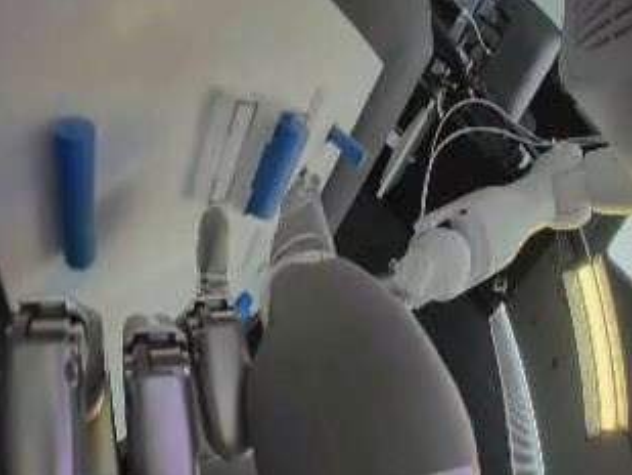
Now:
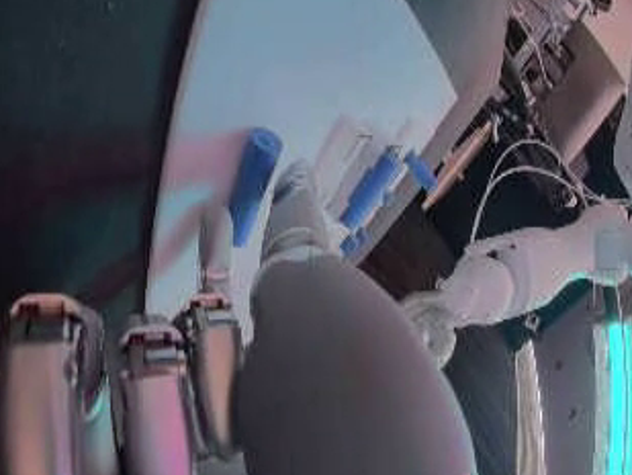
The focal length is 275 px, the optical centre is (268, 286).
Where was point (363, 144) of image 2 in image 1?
[247, 114]
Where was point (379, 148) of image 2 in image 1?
[273, 117]
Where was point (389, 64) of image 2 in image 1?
[268, 18]
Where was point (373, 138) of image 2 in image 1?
[260, 105]
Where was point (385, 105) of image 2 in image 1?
[279, 70]
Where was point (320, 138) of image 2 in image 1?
[190, 118]
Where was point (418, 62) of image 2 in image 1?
[312, 16]
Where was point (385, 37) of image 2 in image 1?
out of view
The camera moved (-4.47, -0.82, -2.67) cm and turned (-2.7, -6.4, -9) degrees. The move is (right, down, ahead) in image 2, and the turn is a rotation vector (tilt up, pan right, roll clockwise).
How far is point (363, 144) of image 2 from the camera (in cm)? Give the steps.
Match in image 1: (247, 114)
Lens distortion: too large to triangulate
Depth by eye ≈ 16.2 cm
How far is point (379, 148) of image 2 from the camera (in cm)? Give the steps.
Match in image 1: (273, 117)
Lens distortion: too large to triangulate
Depth by eye ≈ 17.5 cm
